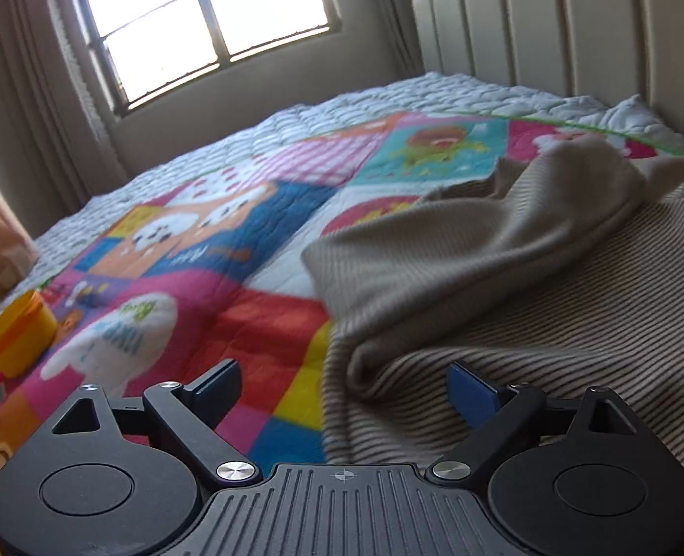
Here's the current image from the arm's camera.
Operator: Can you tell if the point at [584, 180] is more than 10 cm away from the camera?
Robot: yes
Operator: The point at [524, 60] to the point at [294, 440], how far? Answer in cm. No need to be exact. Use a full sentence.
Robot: The point at [294, 440] lies at a distance from the point at [524, 60] of about 84 cm.
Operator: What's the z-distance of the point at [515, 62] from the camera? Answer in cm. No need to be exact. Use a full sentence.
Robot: The camera sees the point at [515, 62] at a depth of 66 cm.
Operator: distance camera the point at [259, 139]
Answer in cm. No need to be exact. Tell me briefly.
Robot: The point at [259, 139] sits 86 cm from the camera.
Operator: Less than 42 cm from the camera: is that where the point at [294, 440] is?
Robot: yes
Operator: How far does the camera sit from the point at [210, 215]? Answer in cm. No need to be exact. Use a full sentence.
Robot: Looking through the camera, the point at [210, 215] is about 48 cm away.
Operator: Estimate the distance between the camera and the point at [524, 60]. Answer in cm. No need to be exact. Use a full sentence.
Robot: From the lens, the point at [524, 60] is about 63 cm away.
